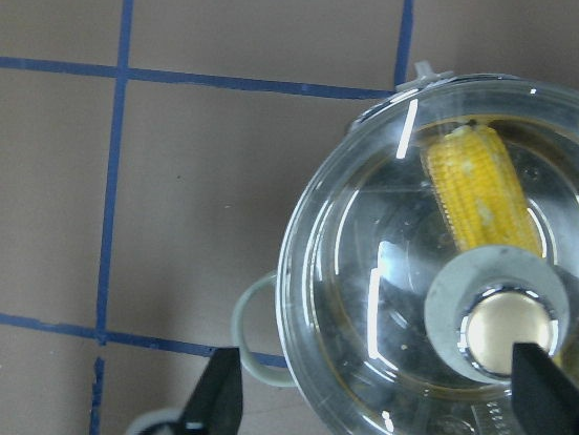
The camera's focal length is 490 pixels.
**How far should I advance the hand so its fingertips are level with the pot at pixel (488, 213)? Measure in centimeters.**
15.1 centimeters

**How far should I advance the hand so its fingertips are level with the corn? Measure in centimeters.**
15.4 centimeters

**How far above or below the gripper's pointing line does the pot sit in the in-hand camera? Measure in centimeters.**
up 2.2 centimeters

